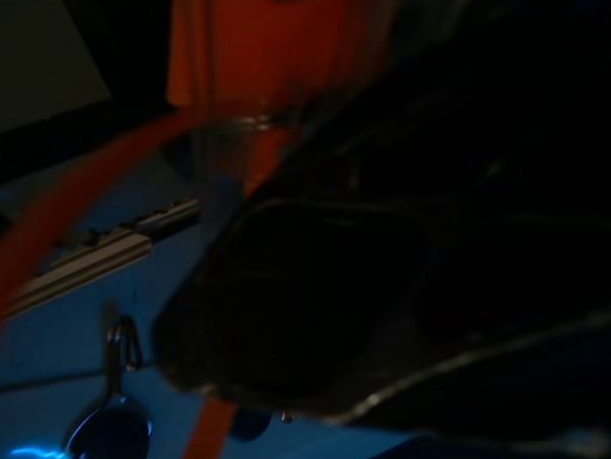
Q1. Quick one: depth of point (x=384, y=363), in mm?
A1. 58 mm

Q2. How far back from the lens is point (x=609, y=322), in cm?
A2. 10 cm

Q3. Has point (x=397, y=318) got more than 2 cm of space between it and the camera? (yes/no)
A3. Yes

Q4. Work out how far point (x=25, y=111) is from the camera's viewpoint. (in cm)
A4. 10 cm

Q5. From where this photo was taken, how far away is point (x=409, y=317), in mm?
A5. 55 mm

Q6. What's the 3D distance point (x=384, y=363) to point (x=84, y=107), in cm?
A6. 9 cm

